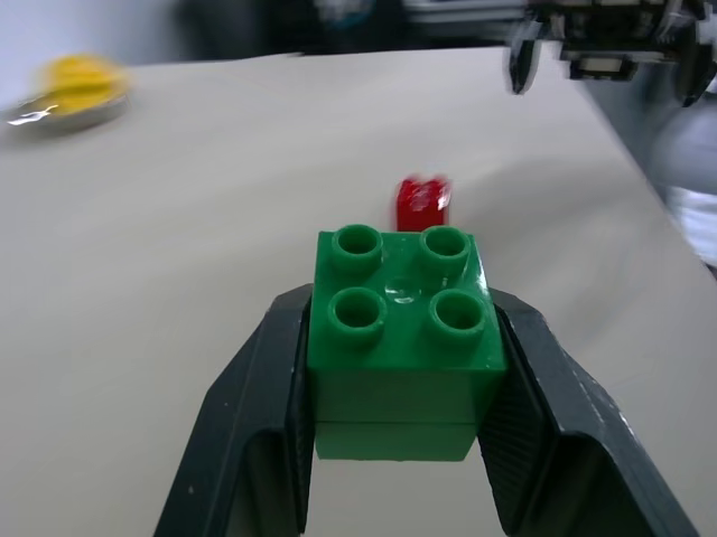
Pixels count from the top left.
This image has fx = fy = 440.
what is distance of the spot at pixel 616,47 to the camera
[m] Tell me briefly.
Approximately 0.274 metres.
what is distance of the spot at pixel 522,370 to the camera
[m] Tell me briefly.
Approximately 0.064 metres.
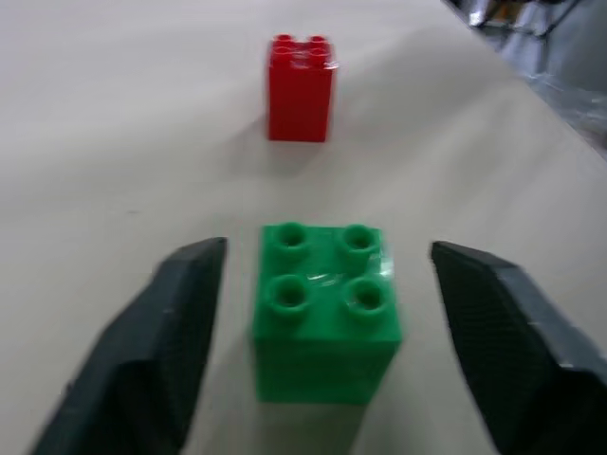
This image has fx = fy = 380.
what is distance of the spot at pixel 252,161 to the camera
[m] Tell me briefly.
Approximately 0.179 metres.
what is distance of the spot at pixel 361,174 to the camera
[m] Tell me briefly.
Approximately 0.172 metres.
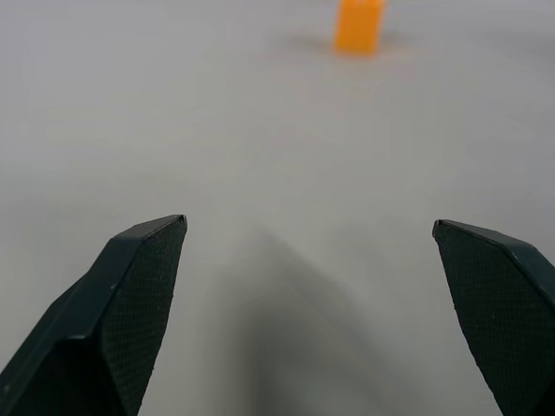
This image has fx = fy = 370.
what is distance of the spot at pixel 74,303 to the camera
[m] Tell me briefly.
Approximately 0.062 metres.
what is distance of the spot at pixel 285,270 to the camera
[m] Tell me briefly.
Approximately 0.117 metres.
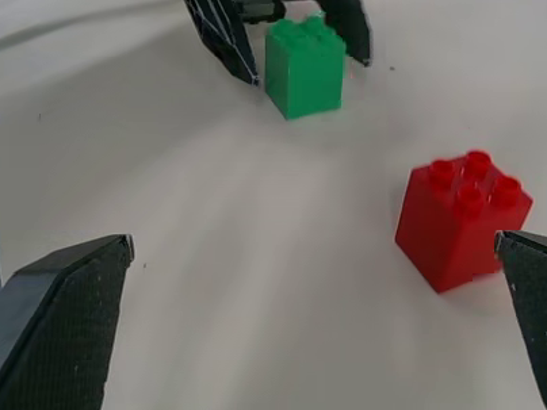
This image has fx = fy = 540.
what is distance of the spot at pixel 505,249 to the camera
[m] Tell me briefly.
Approximately 0.103 metres.
what is distance of the spot at pixel 391,102 to the camera
[m] Tell me briefly.
Approximately 0.290 metres.
